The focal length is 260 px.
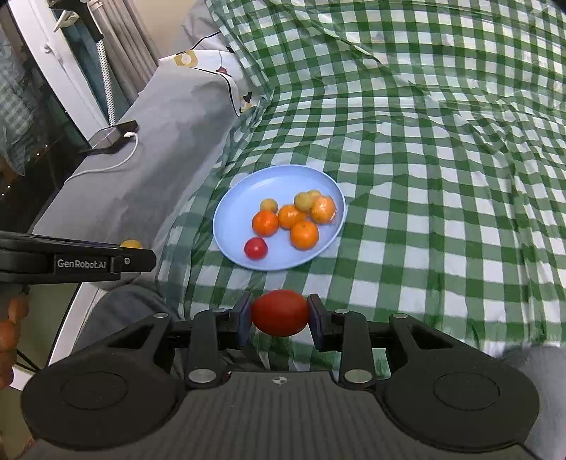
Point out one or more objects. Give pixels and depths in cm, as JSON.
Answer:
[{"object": "red tomato", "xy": [279, 312], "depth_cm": 12.5}]

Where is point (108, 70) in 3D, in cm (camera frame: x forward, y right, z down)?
(56.9, -53.8, -51.6)

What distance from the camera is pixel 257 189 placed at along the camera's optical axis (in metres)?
0.44

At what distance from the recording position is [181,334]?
0.280ft

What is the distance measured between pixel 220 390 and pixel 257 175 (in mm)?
414

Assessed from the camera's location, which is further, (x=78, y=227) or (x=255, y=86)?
(x=255, y=86)

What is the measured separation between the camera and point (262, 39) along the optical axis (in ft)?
1.79

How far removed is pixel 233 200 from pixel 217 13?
0.53m

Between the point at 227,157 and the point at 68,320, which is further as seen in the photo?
the point at 68,320

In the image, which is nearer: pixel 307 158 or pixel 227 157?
pixel 307 158

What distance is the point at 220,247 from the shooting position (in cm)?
36.5

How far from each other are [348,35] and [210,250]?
1.921 ft

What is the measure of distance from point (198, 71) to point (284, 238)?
1.515 feet

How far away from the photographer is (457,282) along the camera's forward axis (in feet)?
0.90

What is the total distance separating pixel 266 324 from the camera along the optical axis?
12.6cm

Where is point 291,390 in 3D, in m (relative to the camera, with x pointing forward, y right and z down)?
(0.053, 0.002, 0.035)

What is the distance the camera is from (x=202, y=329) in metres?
0.08

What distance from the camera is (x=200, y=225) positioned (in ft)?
1.33
